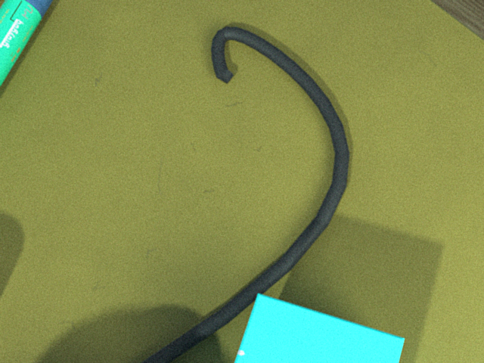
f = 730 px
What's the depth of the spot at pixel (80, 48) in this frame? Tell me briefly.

Roughly 0.339 m from the viewpoint.

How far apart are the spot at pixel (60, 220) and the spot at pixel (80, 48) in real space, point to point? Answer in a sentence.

The distance is about 0.086 m.

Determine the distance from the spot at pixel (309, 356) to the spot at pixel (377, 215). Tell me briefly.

0.083 m or so.

